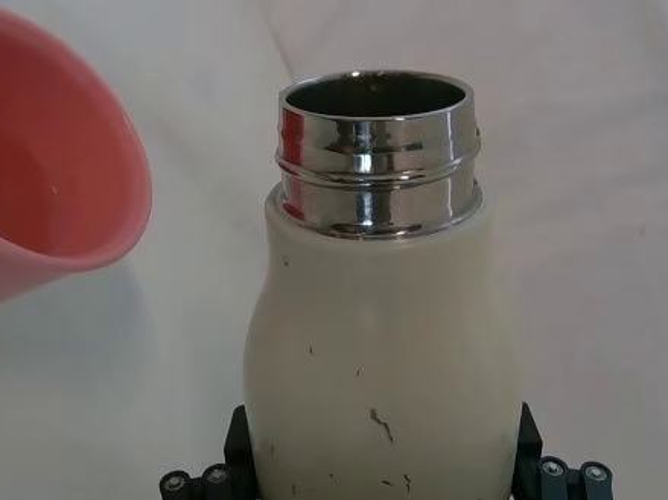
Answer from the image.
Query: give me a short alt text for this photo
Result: an open, scuffed cream bottle with a shiny metal neck sits between dark gripper fingers, with a pink object beside it.
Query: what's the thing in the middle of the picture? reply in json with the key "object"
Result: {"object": "bottle"}
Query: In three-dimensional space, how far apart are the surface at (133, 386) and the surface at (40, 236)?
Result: ~3.5 in
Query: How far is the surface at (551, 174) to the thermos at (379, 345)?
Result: 14.1 in
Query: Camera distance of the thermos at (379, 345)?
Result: Estimated at 4.8 in.
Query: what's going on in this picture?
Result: a gripper's dark fingers are on either side of a lidless off-white bottle with a silver rim, while a pink, hollow, cup-like object pokes in from the left over a pale surface.
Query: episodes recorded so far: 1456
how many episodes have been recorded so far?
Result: 1456 episodes have been recorded so far.
